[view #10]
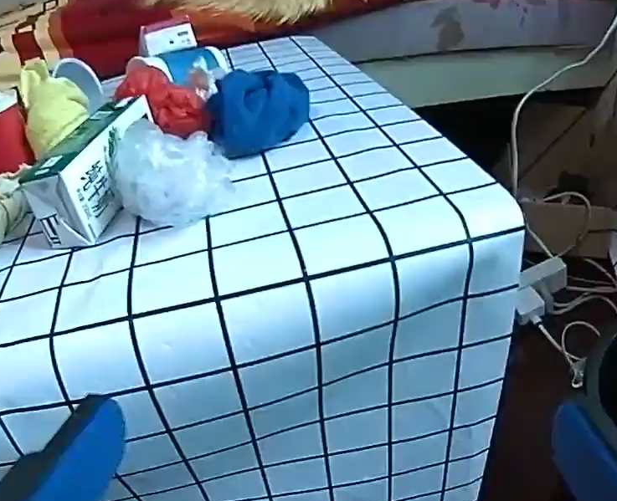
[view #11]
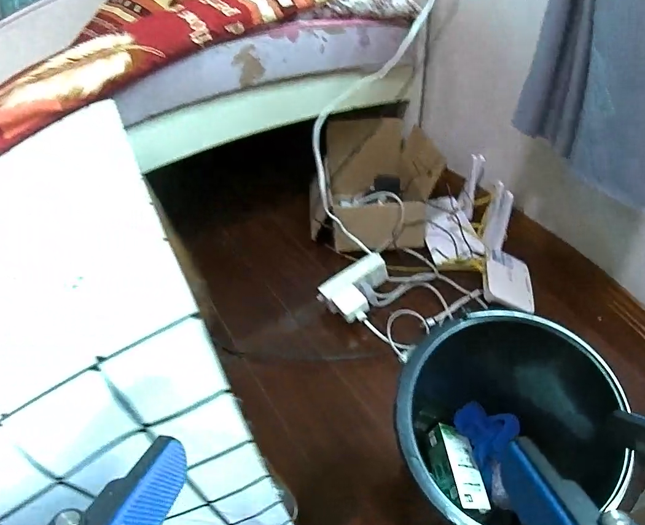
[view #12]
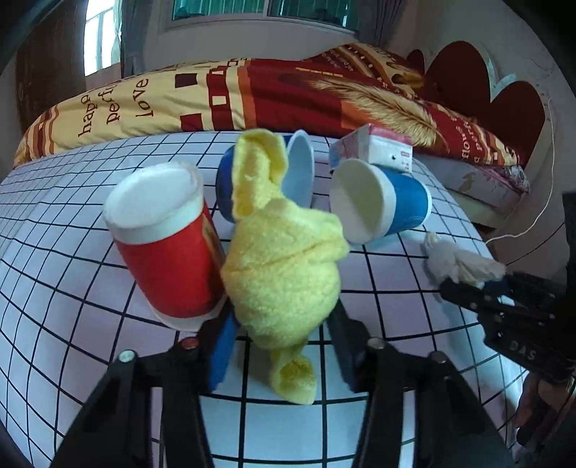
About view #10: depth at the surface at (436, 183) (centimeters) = 30.6
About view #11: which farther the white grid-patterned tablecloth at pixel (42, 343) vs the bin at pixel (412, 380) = bin
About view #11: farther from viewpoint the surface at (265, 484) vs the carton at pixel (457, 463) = carton at pixel (457, 463)
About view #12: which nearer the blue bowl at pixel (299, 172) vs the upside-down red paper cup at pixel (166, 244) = upside-down red paper cup
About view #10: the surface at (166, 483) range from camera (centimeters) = 30.8
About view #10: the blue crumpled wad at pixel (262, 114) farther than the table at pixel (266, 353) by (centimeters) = 9.4
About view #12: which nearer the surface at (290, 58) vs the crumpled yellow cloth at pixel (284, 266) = crumpled yellow cloth at pixel (284, 266)
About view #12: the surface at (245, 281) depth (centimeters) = 8.7
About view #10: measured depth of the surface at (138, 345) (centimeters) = 24.3
